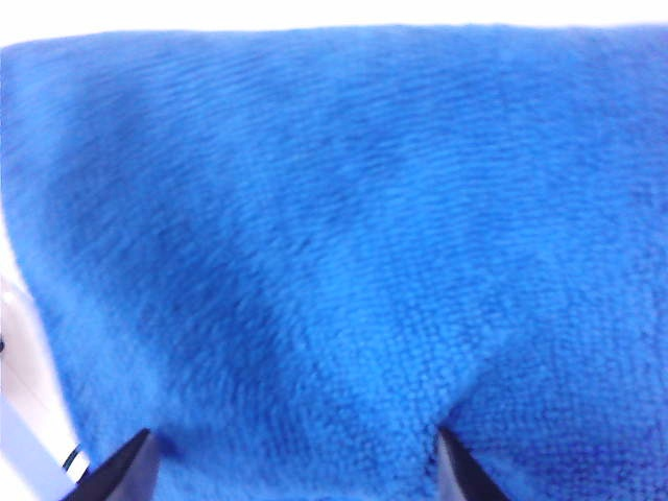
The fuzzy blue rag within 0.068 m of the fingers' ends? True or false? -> True
